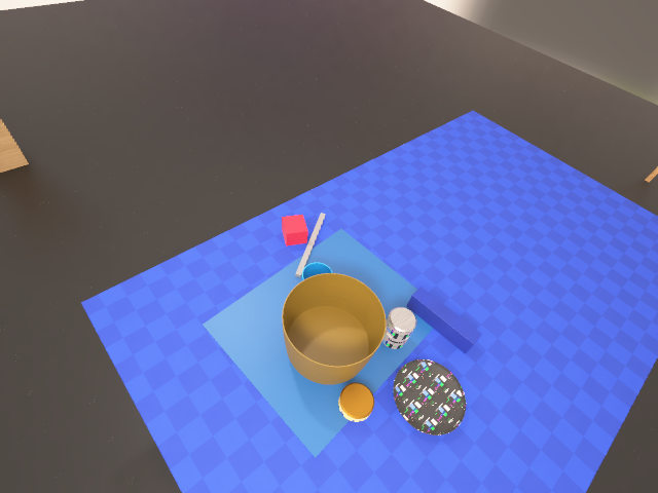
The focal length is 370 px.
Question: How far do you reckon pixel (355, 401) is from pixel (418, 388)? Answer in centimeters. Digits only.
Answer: 18.3

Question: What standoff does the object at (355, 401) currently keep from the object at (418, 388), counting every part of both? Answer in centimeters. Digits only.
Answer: 5.3

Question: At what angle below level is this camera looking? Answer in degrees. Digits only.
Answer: 50

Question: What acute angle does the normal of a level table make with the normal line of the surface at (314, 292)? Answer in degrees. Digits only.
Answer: 85

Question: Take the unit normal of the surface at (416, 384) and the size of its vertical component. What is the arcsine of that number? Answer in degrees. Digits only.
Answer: 90

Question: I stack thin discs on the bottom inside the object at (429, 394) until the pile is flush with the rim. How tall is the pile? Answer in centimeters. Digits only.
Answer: 1.8

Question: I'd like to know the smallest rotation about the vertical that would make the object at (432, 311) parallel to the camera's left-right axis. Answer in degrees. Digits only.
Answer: 44

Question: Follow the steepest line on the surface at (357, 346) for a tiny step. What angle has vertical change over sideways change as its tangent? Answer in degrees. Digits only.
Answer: 0

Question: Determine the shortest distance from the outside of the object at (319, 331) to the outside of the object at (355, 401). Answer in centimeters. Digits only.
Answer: 1.3

